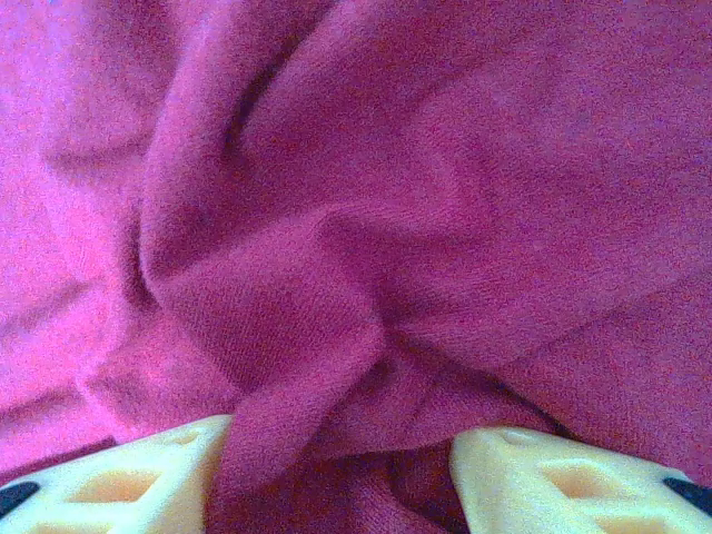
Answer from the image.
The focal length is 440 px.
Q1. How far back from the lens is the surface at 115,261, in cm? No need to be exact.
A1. The camera is 9 cm from the surface at 115,261.

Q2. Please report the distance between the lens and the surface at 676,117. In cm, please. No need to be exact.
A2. About 7 cm.

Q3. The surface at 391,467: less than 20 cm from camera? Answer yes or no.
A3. yes

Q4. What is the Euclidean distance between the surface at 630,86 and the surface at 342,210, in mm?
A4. About 55 mm apart.

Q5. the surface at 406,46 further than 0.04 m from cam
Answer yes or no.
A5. yes

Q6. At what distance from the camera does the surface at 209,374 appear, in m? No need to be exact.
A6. 0.09 m, roughly.

